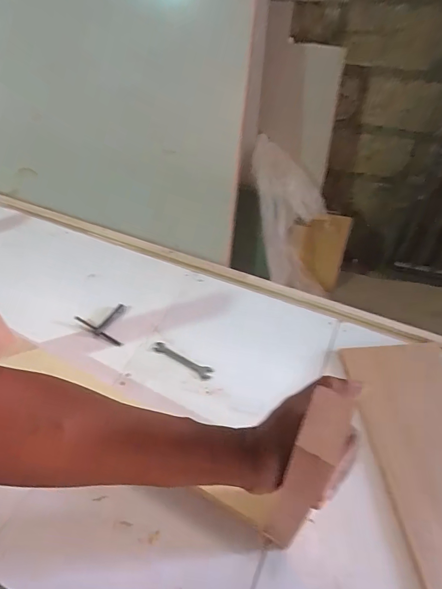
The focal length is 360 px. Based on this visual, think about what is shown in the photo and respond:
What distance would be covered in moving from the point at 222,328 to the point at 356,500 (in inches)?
13.12

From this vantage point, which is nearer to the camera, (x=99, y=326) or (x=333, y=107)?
(x=99, y=326)

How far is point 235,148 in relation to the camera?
1.43 meters

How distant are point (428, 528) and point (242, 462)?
328mm

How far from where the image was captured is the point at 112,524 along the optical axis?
45.2 centimetres

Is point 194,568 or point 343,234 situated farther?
point 343,234

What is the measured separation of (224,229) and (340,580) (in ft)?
5.47

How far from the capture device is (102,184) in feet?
6.19

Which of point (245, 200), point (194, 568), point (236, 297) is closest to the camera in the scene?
point (194, 568)

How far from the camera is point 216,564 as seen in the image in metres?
0.42

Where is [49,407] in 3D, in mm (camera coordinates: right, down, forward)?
(-134, 88, 280)

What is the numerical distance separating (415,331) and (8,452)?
63.7cm

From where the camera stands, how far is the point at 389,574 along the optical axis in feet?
1.40

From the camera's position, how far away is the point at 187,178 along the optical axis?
5.709 ft

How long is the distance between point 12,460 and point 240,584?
0.31 metres

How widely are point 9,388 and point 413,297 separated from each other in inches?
78.68

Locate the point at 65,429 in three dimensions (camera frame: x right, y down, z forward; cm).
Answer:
(-11.8, 10.2, 27.3)

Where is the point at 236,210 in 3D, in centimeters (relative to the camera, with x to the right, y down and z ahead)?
(7.8, -42.5, 178.0)

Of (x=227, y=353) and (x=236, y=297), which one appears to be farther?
(x=236, y=297)

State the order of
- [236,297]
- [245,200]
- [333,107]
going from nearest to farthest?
[236,297] < [333,107] < [245,200]

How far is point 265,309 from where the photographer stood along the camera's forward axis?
68.8cm

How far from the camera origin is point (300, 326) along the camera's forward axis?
2.168 ft

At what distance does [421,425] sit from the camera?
490 millimetres
